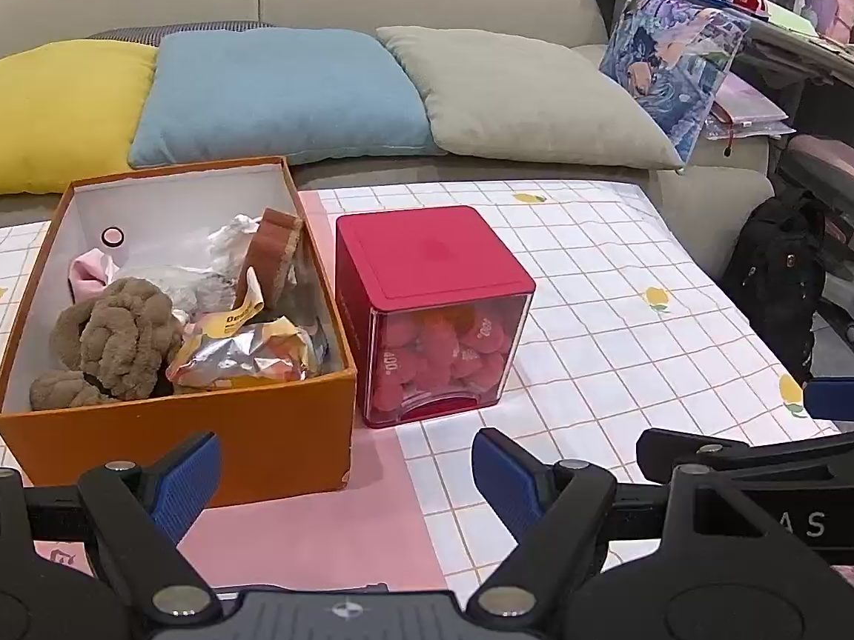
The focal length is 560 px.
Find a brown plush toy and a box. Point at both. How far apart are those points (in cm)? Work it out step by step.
Brown plush toy: at (115, 339), depth ≈ 33.6 cm
Box: at (432, 292), depth ≈ 35.5 cm
Gap across the image ≈ 20.7 cm
Depth gap = 35.5 - 33.6 = 1.9 cm
Straight-line distance = √(gap across the image² + depth gap²) = √(20.7² + 1.9²) = 20.8 cm
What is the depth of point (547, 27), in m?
1.323
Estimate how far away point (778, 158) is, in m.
1.244
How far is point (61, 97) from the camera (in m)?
0.699
